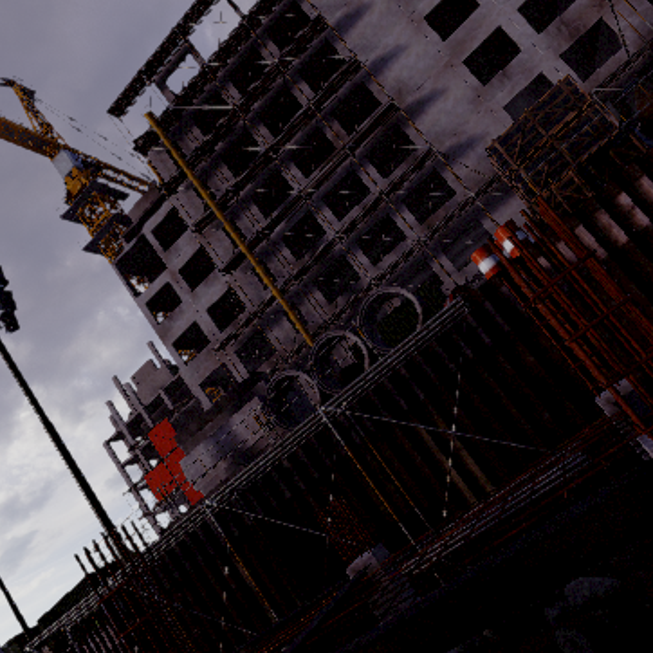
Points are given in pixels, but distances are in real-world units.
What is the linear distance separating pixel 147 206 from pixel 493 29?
111ft

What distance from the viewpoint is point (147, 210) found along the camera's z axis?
170ft

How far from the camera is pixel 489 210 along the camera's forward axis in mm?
37012

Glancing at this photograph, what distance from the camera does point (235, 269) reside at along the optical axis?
43.1 m

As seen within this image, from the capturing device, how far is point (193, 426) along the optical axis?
68.3 ft

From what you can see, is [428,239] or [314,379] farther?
[428,239]

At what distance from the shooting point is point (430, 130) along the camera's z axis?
38688 mm

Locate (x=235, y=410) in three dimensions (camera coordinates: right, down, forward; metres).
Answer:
(-3.24, 3.05, 20.26)

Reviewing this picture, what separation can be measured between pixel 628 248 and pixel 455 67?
97.1 feet

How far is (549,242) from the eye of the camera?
13.9ft

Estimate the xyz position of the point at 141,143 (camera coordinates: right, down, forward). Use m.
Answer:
(-13.93, -13.49, 45.24)

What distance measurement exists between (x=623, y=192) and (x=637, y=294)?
2.19m

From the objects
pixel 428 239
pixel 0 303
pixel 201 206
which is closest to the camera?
pixel 0 303

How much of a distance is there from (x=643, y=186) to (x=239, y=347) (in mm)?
33438

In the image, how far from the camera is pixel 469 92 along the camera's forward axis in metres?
37.9

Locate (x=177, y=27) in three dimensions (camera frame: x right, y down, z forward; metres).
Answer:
(-10.79, -21.24, 44.50)

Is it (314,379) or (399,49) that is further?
(399,49)

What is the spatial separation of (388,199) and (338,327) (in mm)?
9037

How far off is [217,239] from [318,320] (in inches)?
404

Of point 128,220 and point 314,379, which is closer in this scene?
point 314,379

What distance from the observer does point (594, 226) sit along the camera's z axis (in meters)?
12.9

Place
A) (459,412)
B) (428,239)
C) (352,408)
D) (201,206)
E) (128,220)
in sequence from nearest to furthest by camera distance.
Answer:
(459,412) < (352,408) < (428,239) < (201,206) < (128,220)

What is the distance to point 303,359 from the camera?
134 feet
